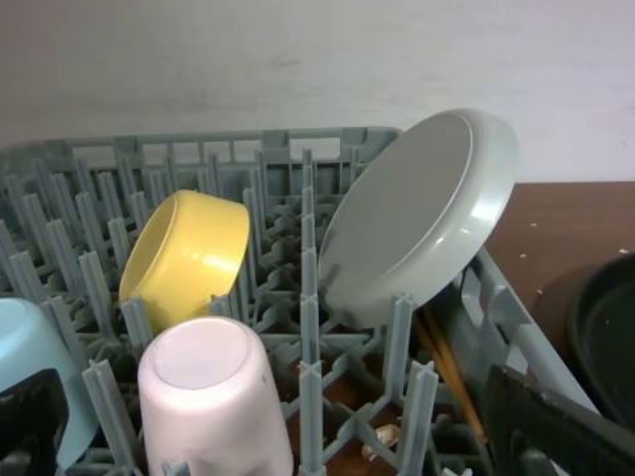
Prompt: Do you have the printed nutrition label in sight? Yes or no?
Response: No.

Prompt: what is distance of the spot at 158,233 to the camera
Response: 0.281 m.

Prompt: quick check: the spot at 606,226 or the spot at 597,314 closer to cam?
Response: The spot at 597,314.

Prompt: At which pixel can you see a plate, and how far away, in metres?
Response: 417,218, 0.270 m

